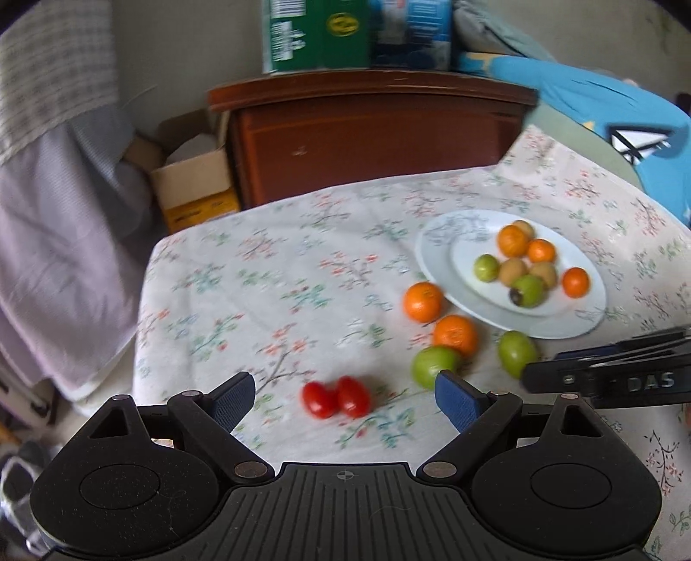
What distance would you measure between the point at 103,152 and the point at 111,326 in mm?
273

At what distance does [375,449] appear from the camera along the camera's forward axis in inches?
6.87

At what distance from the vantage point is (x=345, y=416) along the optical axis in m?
0.191

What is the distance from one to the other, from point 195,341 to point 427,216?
0.948 ft

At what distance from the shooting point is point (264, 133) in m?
0.331

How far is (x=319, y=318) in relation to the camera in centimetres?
25.6

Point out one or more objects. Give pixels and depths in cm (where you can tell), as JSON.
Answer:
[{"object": "brown wooden cabinet", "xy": [367, 143], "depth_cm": 38.2}, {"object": "blue cloth", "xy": [605, 121]}, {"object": "tomatoes", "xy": [337, 397], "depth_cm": 18.9}]

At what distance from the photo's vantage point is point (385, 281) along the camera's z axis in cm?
28.7

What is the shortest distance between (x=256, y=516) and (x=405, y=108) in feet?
1.425

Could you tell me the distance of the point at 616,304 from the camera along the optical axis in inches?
9.84

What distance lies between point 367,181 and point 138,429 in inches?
15.94

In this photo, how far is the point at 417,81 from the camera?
32.6cm

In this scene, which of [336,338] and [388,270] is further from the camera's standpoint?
[388,270]

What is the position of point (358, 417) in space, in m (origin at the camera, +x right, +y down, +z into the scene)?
(0.007, 0.072, 0.184)

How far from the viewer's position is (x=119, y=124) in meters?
0.381

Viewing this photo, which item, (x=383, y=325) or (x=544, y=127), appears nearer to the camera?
(x=383, y=325)

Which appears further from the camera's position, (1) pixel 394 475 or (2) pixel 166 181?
(2) pixel 166 181

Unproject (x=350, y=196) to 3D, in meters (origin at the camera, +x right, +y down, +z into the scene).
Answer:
(0.005, -0.128, 0.394)
